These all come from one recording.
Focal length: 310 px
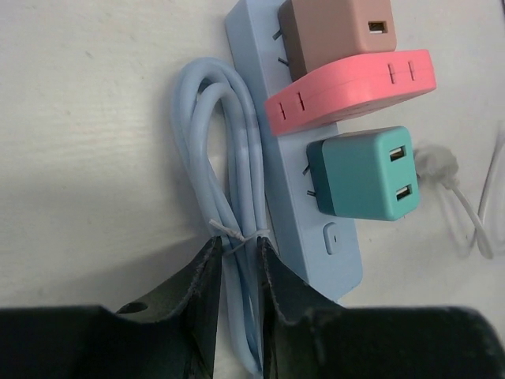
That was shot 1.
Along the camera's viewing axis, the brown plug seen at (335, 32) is 12.6 cm out.
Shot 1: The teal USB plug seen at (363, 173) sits 13.7 cm from the camera.
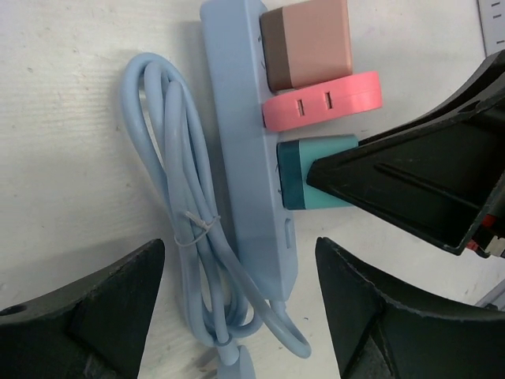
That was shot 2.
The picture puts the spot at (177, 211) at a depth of 15.9 cm.
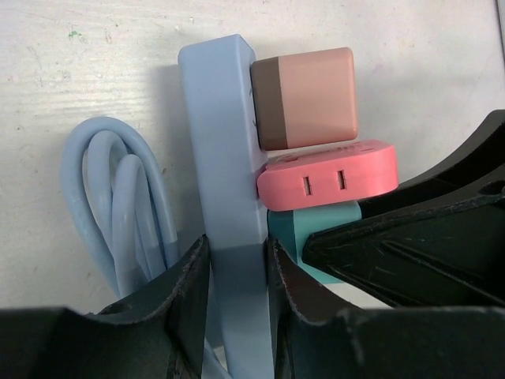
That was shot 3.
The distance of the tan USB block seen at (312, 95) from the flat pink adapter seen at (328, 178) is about 4.0 cm.
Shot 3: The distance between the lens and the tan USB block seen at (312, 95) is 13.5 cm.
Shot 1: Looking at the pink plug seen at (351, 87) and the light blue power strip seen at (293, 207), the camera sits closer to the pink plug.
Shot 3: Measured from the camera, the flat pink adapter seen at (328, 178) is 12.2 cm away.
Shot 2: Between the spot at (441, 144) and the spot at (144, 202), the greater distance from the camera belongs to the spot at (144, 202).
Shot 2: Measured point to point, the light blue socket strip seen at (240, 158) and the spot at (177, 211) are 4.4 cm apart.
